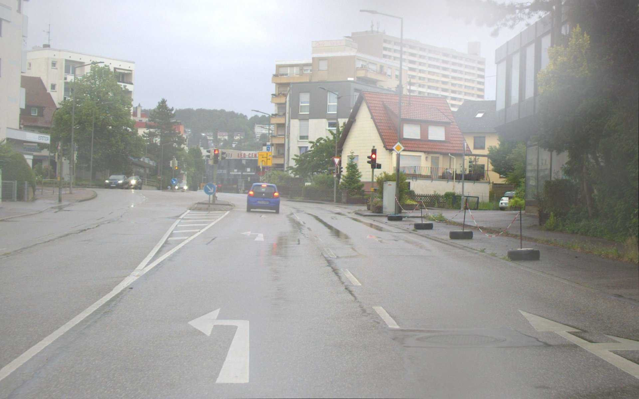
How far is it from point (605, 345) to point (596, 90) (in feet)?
66.9

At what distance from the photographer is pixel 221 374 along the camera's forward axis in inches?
353

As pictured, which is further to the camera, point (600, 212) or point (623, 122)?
point (600, 212)

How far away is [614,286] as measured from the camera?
16.5m

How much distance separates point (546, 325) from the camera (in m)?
12.1

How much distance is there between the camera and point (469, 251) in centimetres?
2517

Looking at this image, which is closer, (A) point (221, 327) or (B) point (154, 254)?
(A) point (221, 327)

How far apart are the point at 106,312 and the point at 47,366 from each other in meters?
3.36

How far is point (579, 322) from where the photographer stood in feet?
40.7

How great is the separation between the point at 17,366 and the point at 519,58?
133ft

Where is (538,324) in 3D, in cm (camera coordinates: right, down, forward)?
(237, 137, 1223)

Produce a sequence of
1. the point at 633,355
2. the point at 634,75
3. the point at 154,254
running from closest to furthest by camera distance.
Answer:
1. the point at 633,355
2. the point at 154,254
3. the point at 634,75

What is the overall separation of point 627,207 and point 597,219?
13.8 ft

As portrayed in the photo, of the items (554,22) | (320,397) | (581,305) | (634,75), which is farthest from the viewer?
(554,22)

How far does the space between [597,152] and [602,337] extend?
77.5 ft

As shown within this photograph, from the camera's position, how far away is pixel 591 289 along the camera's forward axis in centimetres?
1613

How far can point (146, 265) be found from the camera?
19.3 metres

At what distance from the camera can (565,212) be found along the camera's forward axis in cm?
3517

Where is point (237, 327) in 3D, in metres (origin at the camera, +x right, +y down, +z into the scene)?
(-0.82, 1.34, 11.68)

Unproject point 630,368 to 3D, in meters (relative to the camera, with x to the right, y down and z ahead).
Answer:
(2.53, 1.39, 9.21)

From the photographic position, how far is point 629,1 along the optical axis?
2243 cm

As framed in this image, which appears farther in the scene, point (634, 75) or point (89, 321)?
point (634, 75)

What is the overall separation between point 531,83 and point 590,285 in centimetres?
2934
